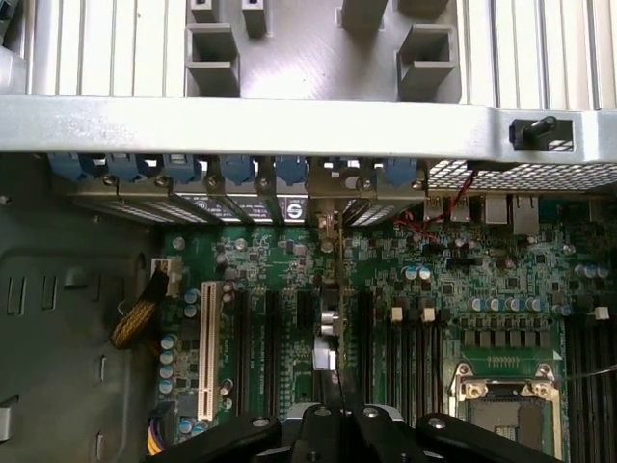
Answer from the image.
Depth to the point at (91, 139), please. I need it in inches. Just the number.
4.2
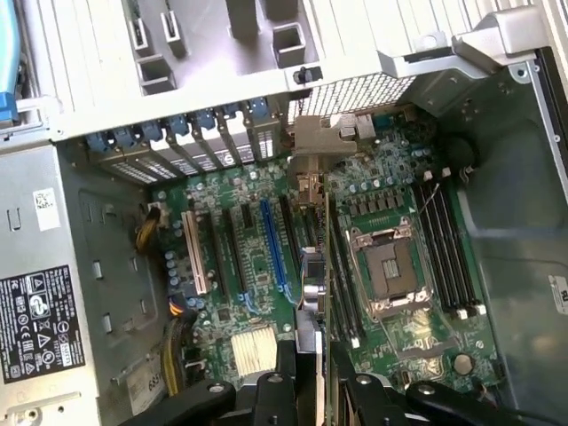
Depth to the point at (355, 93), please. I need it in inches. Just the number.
11.0
